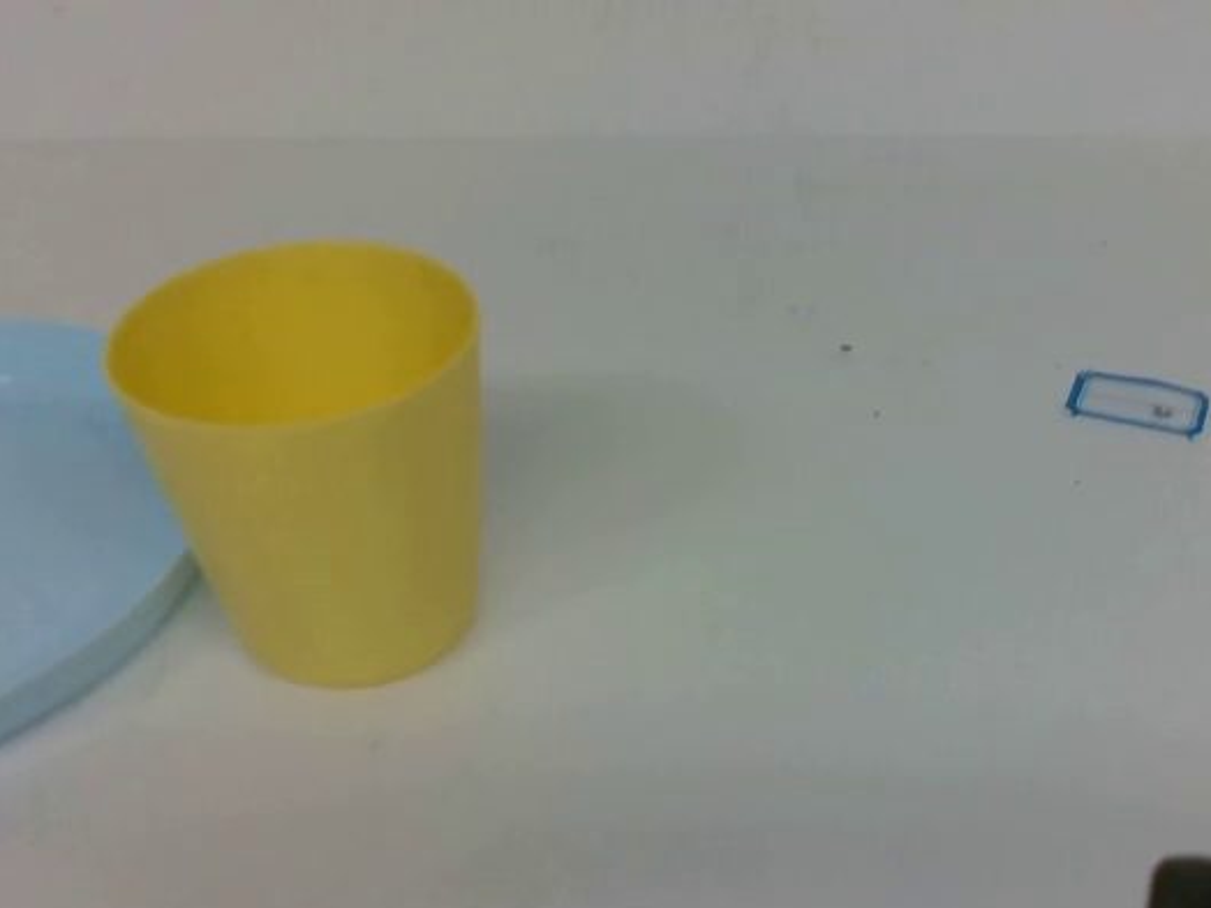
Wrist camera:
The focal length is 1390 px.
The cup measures 6.6 cm across.
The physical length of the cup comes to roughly 10.1 cm.
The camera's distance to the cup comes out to 26.9 cm.
